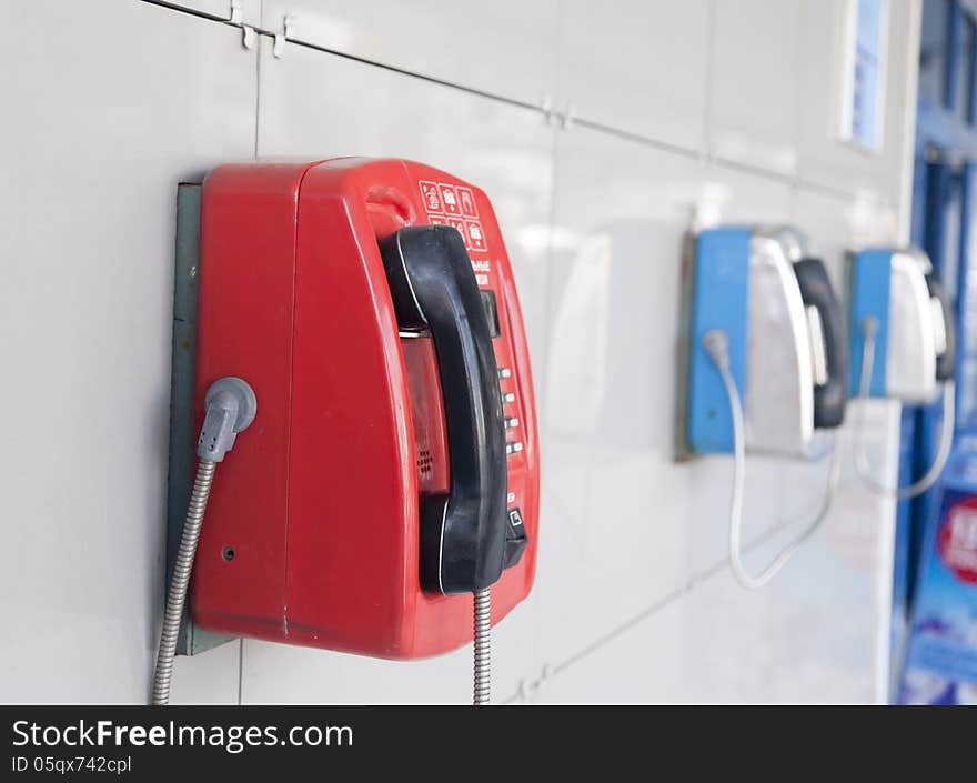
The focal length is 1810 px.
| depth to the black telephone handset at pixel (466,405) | 1038 mm |
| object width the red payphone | 188 mm |
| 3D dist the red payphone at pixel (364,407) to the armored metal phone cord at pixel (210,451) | 90 mm |
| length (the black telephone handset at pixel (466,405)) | 210 mm |
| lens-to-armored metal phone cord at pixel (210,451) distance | 1009 mm |
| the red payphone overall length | 285 mm |
